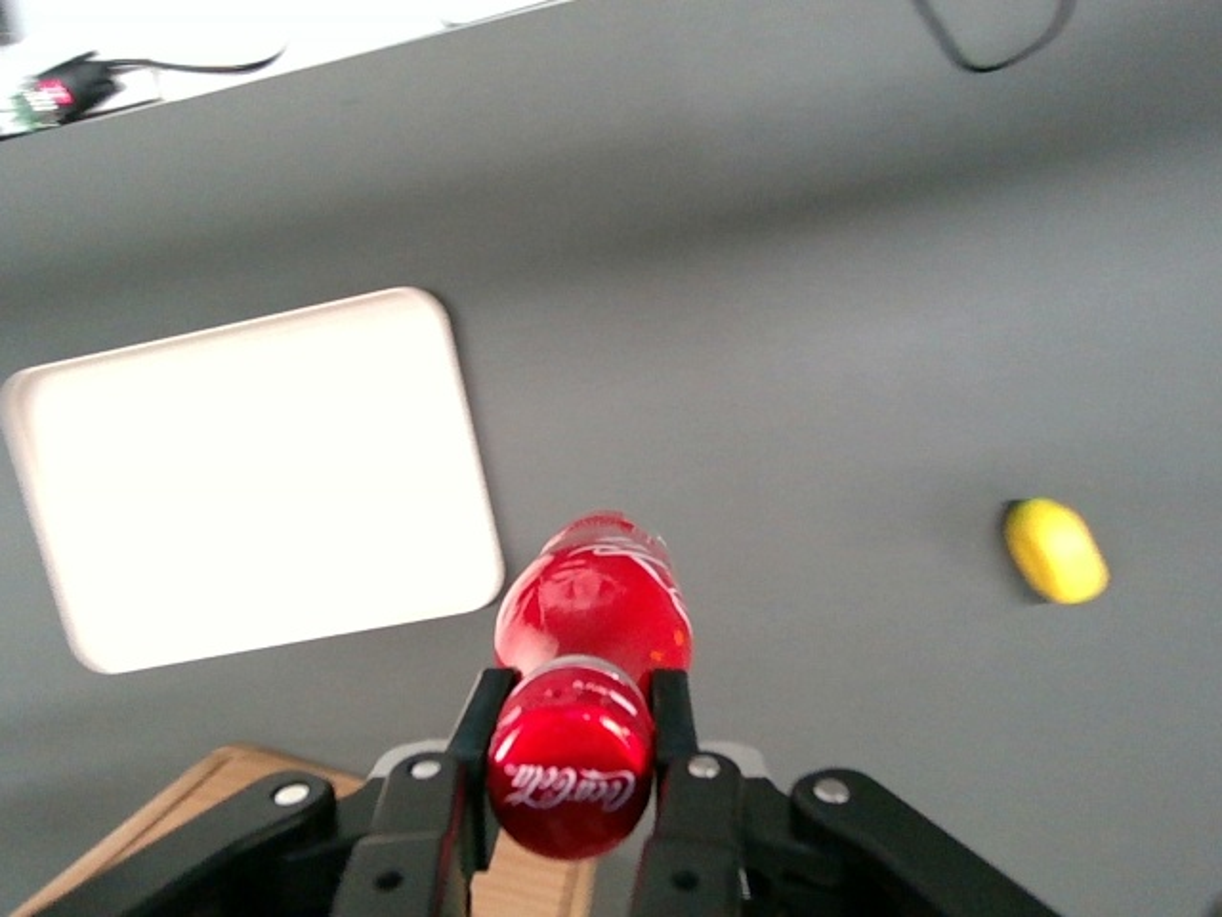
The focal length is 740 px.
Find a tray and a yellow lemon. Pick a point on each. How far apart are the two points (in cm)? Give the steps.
Tray: pixel (260, 472), depth ≈ 59.5 cm
Yellow lemon: pixel (1054, 551), depth ≈ 53.5 cm
Offset in the image plane ≈ 61.3 cm
Depth offset = 59.5 − 53.5 = 6.0 cm
Distance = √(offset in the image plane² + depth offset²) = √(61.3² + 6.0²) = 61.6 cm
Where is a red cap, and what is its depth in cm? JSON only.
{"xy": [573, 782], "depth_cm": 11.1}
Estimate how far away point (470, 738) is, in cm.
12.1
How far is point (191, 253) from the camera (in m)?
0.57
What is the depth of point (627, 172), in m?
0.55
